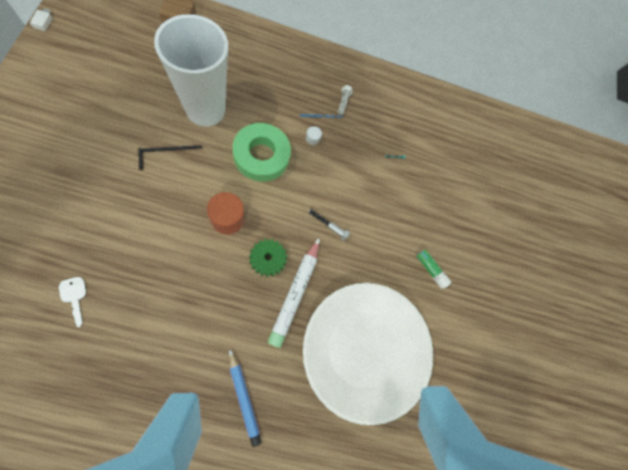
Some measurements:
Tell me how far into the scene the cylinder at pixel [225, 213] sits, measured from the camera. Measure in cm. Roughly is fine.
That's 37 centimetres.
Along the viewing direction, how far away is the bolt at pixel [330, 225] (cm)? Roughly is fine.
Around 42 centimetres.
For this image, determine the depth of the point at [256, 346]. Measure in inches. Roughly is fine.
Its depth is about 15 inches.
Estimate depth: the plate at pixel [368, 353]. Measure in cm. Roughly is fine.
That's 39 centimetres.
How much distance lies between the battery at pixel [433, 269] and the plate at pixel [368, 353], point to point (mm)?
I get 127 millimetres.
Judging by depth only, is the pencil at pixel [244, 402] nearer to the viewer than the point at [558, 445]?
Yes
